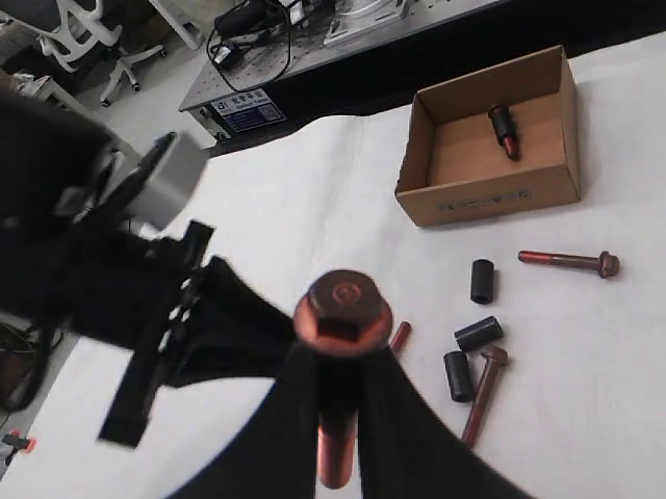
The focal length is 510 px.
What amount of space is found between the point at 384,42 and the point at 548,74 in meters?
0.243

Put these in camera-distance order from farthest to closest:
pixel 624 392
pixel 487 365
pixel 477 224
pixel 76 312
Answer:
pixel 477 224
pixel 487 365
pixel 624 392
pixel 76 312

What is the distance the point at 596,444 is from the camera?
329mm

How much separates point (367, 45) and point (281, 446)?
2.226 ft

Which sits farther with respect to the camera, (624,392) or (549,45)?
(549,45)

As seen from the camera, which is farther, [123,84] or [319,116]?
[123,84]

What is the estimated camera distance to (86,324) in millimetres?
248

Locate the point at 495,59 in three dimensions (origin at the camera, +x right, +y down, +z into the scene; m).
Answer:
(0.197, -0.210, 0.641)

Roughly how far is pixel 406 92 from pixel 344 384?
65.4 cm

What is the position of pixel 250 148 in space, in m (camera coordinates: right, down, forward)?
(-0.148, -0.135, 0.862)

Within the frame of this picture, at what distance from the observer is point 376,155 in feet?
2.057

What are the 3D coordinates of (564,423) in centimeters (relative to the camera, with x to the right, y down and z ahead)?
(15.2, 13.1, 34.6)

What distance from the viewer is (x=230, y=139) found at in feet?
3.109

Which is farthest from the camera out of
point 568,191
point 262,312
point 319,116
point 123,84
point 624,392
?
point 123,84

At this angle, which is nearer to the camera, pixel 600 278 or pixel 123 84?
pixel 600 278

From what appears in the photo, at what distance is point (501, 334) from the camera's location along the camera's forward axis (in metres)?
0.398

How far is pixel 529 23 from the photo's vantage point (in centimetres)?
59.3

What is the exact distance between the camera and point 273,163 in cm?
74.3

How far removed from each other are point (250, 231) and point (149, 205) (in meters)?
0.440

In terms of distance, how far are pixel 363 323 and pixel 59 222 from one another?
0.193m

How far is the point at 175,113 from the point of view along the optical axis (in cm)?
321.4

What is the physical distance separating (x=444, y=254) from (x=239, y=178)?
39.3 centimetres

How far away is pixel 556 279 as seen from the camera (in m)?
0.410
